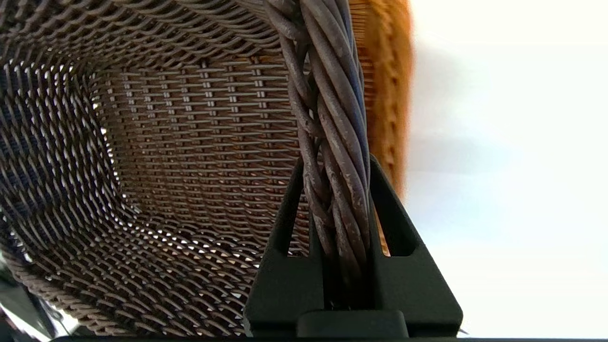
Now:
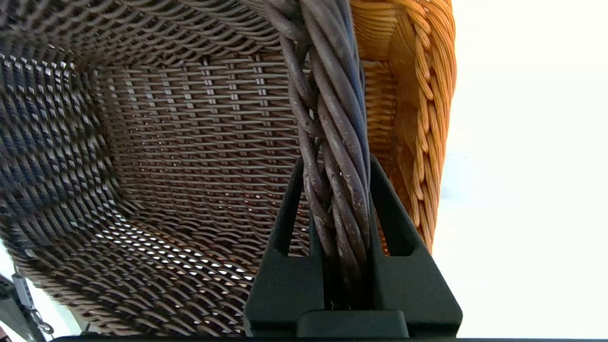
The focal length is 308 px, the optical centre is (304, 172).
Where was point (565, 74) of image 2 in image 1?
[520, 63]
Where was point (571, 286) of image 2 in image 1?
[533, 249]
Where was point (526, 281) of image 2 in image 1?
[496, 248]
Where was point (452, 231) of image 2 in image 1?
[431, 205]
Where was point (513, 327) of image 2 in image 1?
[487, 289]
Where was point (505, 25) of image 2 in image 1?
[469, 20]
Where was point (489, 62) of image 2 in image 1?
[457, 53]
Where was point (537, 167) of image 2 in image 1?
[502, 145]
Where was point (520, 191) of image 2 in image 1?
[488, 167]
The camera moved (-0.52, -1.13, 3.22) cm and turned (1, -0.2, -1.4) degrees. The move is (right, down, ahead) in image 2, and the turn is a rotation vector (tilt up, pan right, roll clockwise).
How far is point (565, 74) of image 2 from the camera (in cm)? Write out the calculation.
Same point in image 1: (520, 63)
Lens distortion: small
Corrected for the turn = (520, 63) rotated by (-1, 0.2, 1.4) degrees = (523, 74)
Parallax in x = 523 − 565 = -42 px
Pixels from centre = 523 − 304 = 219 px
Depth = (focal length × move right − pixels from centre × move ahead) ÷ parallax = (308 × (-0.52) − 219 × 3.22) ÷ (-42) = (-160.16 − 705.18) ÷ (-42) = -865.34 ÷ (-42) = 20.6 cm
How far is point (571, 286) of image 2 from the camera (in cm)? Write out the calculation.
Same point in image 1: (533, 249)
Lens distortion: small
Corrected for the turn = (533, 249) rotated by (-1, 0.2, 1.4) degrees = (534, 261)
Parallax in x = 534 − 571 = -37 px
Pixels from centre = 534 − 304 = 230 px
Depth = (focal length × move right − pixels from centre × move ahead) ÷ parallax = (308 × (-0.52) − 230 × 3.22) ÷ (-37) = (-160.16 − 740.6) ÷ (-37) = -900.76 ÷ (-37) = 24.3 cm
